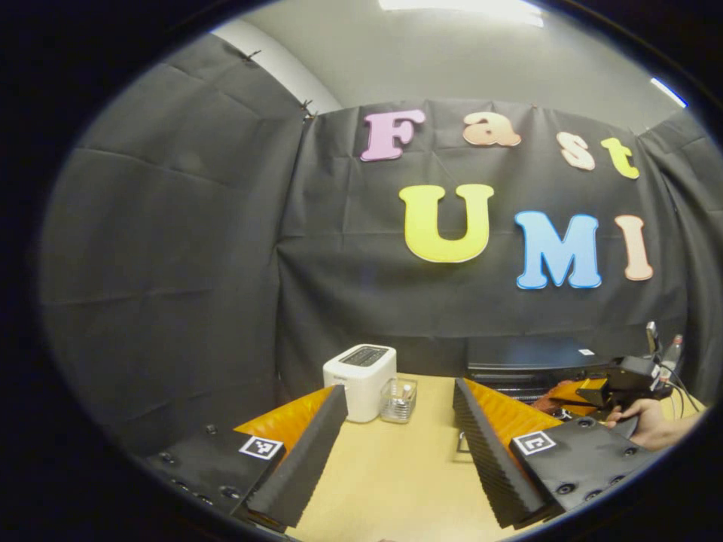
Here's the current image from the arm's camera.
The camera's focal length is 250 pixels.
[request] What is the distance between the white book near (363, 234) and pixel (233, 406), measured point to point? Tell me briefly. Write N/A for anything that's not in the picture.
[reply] N/A
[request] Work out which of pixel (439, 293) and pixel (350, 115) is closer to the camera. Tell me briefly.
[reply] Pixel (439, 293), I think.
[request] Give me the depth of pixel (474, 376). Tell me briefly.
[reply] Roughly 17.0 inches.
